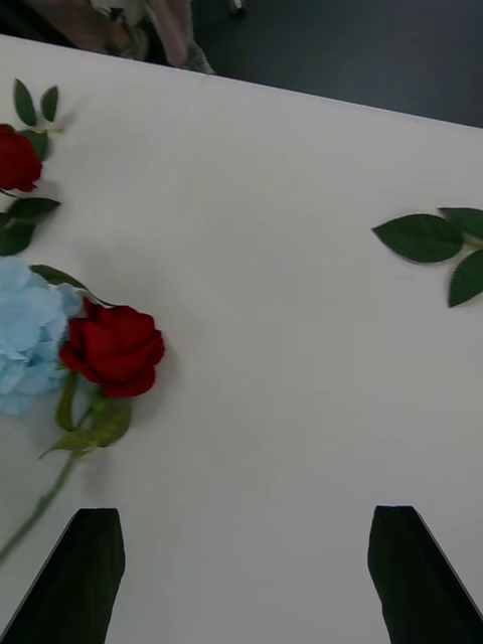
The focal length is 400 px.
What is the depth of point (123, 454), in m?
0.364
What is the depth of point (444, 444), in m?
0.299
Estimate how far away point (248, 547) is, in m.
0.312
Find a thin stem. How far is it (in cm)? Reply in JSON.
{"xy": [42, 506], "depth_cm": 36.9}
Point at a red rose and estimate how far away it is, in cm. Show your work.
Position in the image: (123, 352)
Opposite edges: (69, 334), (155, 364)
Size in pixels = √((155 − 69)² + (364 − 334)²) = 91 px
Actual size ≈ 7.8 cm
Distance = focal length × actual size / size in pixels = 400 × 7.8 / 91 = 34.3 cm
